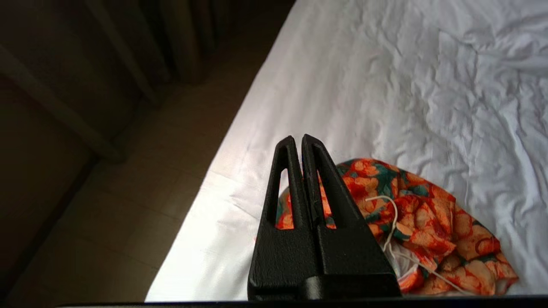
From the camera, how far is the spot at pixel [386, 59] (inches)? approximately 32.8 inches
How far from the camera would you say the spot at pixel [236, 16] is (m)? approximately 1.698 metres
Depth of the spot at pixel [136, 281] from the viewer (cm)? approximately 110.2 centimetres
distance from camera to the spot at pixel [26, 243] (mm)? approximately 1089 millimetres
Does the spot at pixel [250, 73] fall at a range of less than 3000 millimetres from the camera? yes
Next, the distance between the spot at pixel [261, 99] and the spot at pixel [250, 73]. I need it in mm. approximately 881 millimetres
